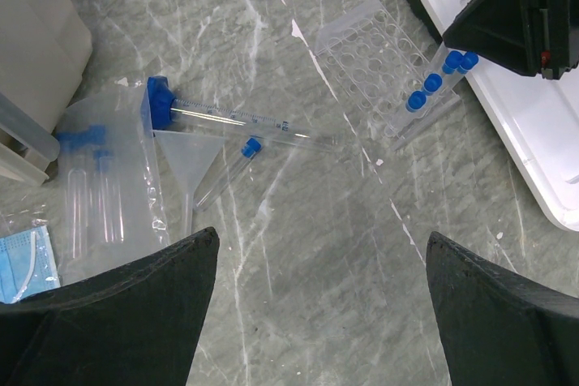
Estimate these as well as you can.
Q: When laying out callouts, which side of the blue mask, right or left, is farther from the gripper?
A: Left
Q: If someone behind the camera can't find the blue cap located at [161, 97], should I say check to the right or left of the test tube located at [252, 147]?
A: Left
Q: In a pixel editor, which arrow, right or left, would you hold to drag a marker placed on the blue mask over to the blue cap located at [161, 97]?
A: Right
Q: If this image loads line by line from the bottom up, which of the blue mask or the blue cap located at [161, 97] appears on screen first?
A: The blue mask
